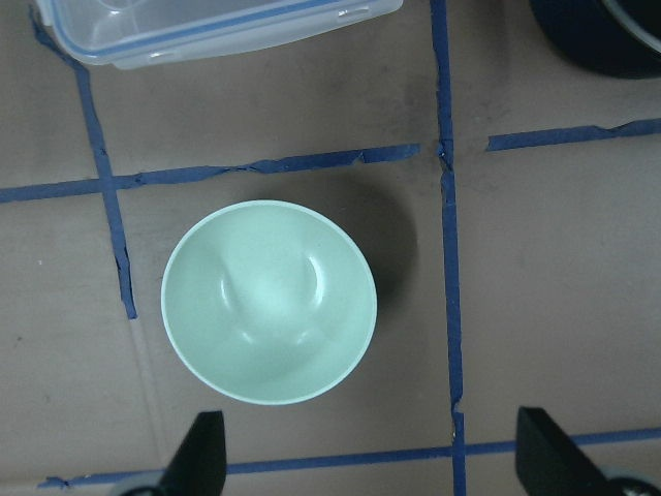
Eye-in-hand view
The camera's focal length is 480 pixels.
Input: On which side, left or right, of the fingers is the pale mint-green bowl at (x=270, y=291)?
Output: left
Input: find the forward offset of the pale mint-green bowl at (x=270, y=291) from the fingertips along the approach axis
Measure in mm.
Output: 195
